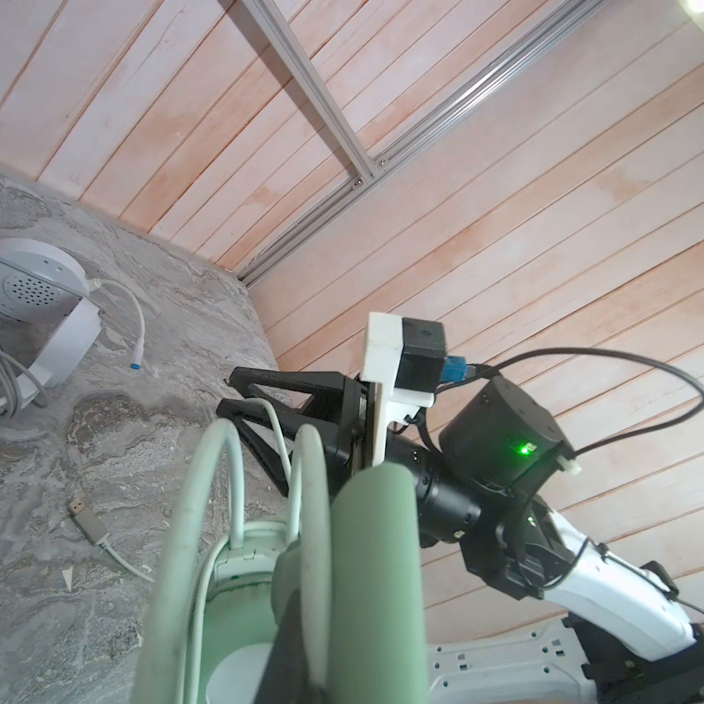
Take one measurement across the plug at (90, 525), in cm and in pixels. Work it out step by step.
Real size ≈ 5.1 cm
Edges: (74, 499), (102, 544)
Apparent size = √((102 − 74)² + (544 − 499)²) = 53 px
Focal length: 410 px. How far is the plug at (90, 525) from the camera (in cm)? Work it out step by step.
Distance from the camera = focal length × real size ÷ apparent size = 410 × 5.1 ÷ 53 = 39.5 cm
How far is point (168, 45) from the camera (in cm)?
53.9
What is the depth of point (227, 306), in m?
0.865
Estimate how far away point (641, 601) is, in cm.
36.5
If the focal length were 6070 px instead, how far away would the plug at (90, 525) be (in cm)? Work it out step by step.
Distance from the camera = focal length × real size ÷ apparent size = 6070 × 5.1 ÷ 53 = 584.1 cm
